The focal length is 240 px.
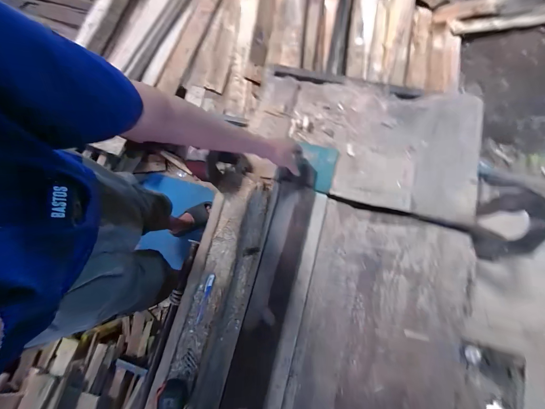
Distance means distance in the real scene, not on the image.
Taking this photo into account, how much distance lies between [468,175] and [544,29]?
1844 mm

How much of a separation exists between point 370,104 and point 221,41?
875mm

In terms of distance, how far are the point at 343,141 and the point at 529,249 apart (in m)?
0.494

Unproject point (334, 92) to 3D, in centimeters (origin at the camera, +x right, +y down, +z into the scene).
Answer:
(20.5, -36.7, 77.7)

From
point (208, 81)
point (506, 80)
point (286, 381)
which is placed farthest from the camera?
point (506, 80)

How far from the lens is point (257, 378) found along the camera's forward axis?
0.536 meters

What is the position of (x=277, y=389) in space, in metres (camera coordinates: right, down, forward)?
(0.013, 0.451, 0.577)

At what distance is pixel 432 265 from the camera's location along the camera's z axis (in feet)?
2.121

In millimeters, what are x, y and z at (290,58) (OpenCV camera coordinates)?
(85, -691, 1119)

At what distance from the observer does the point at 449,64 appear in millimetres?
1602

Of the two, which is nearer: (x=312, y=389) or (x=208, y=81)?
(x=312, y=389)

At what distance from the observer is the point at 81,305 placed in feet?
1.684

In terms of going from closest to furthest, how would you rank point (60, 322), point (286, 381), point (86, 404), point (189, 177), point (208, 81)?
1. point (60, 322)
2. point (286, 381)
3. point (86, 404)
4. point (208, 81)
5. point (189, 177)

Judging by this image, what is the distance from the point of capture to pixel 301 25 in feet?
3.716

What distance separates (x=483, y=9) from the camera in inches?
62.64

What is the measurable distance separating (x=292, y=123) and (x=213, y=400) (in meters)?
0.753

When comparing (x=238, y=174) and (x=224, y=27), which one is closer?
(x=238, y=174)

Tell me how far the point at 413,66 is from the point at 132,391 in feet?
7.594

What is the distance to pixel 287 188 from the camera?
656 millimetres

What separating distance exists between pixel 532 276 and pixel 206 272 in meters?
0.957

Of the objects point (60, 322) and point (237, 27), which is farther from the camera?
point (237, 27)

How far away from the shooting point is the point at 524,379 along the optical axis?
1081 mm

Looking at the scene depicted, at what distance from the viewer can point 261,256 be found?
0.624 metres
